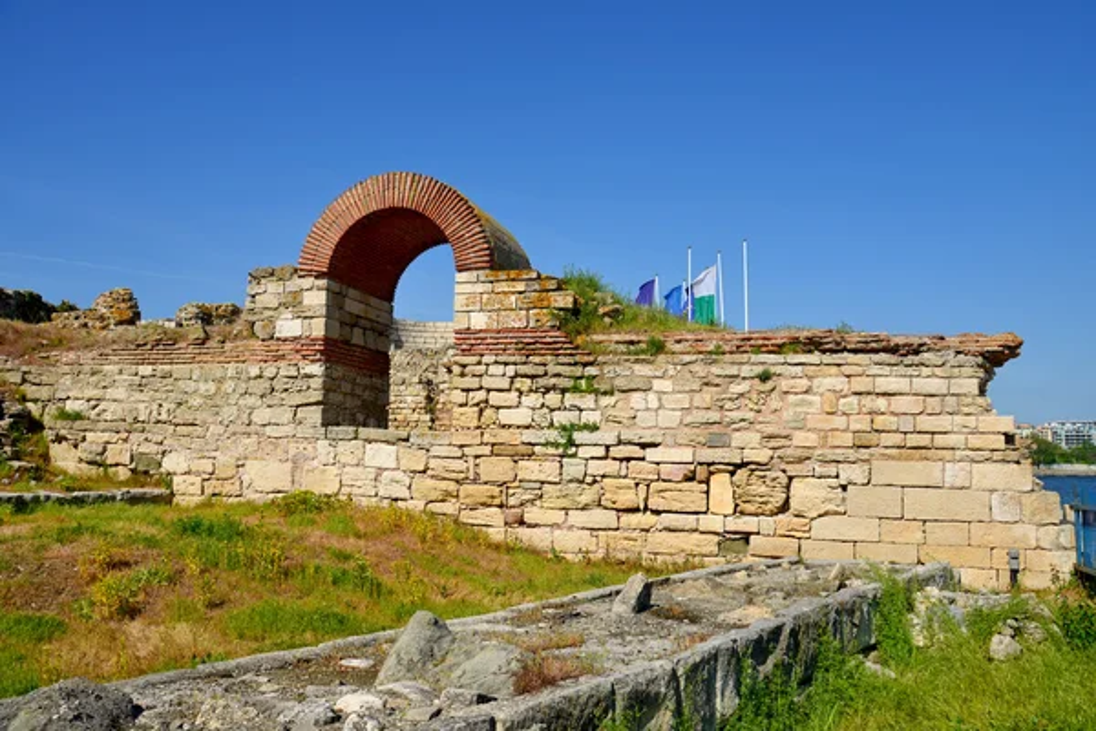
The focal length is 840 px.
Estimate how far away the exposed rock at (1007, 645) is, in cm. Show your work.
Edges: (988, 647), (1021, 647)
Physical span ~ 23.9 cm
Span in the image = 1021 - 988 = 33 px
Depth = focal length * physical span / span in the image = 840 * 23.9 / 33 = 608.4 cm
